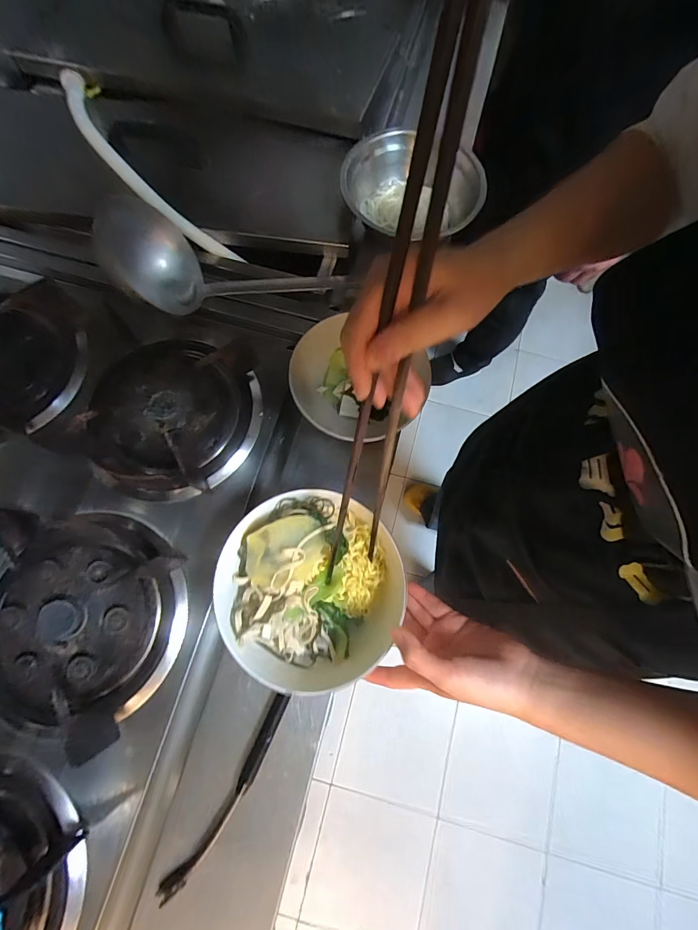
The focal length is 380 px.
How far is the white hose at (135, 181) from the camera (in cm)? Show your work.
Edge pixels: (60, 71), (225, 259)
Actual span ≈ 34.8 cm
Span in the image = sqrt((225 - 60)^2 + (259 - 71)^2) = 250 px
Depth = focal length * actual span / span in the image = 380 * 34.8 / 250 = 52.9 cm
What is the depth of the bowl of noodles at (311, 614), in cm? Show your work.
Edge pixels: (308, 489), (308, 696)
Actual span ≈ 20.0 cm
Span in the image = 696 - 489 = 207 px
Depth = focal length * actual span / span in the image = 380 * 20.0 / 207 = 36.7 cm
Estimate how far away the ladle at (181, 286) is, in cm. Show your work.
Edge pixels: (105, 201), (352, 293)
Actual span ≈ 32.8 cm
Span in the image = sqrt((352 - 105)^2 + (293 - 201)^2) = 264 px
Depth = focal length * actual span / span in the image = 380 * 32.8 / 264 = 47.2 cm
